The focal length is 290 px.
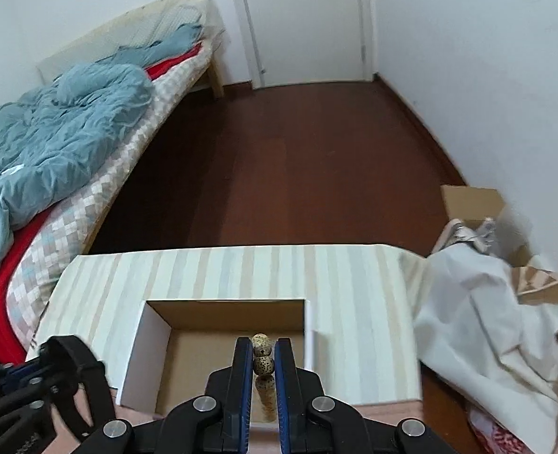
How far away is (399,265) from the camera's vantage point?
1.205ft

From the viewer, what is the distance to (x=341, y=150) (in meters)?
1.380

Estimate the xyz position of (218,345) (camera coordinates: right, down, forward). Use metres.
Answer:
(-0.070, 0.137, 0.315)

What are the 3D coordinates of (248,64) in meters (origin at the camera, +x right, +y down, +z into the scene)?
(-0.210, -1.269, 2.011)

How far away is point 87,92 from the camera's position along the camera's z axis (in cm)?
99.6

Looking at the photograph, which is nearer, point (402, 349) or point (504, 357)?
point (402, 349)

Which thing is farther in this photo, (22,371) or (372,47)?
(372,47)

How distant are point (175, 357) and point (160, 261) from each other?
6.42 inches

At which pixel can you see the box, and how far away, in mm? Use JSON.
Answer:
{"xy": [217, 353], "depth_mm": 308}

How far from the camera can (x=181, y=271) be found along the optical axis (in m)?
0.401

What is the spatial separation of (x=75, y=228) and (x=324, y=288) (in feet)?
1.821

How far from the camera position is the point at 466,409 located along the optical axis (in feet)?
1.684

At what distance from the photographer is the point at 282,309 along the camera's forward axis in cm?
28.5

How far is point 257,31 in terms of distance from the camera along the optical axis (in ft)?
5.913

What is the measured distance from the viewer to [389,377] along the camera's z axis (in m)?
0.267

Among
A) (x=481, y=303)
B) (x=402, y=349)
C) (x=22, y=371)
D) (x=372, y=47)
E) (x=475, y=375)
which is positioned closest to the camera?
(x=22, y=371)

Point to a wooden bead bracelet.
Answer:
(263, 353)

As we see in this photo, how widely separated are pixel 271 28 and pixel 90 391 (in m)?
2.286

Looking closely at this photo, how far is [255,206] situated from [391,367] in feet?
3.072
